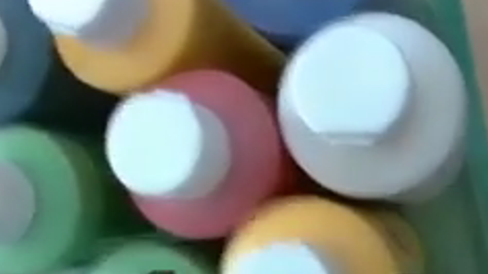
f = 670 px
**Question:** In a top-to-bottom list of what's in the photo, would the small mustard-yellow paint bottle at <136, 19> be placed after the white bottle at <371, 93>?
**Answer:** no

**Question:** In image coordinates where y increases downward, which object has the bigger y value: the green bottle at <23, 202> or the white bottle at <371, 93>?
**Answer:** the green bottle

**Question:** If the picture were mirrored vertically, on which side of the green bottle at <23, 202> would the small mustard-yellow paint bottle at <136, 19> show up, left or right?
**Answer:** right

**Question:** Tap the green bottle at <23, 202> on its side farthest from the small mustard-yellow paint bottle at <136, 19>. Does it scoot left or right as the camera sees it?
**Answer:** right

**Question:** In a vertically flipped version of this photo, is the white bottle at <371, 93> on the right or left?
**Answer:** right

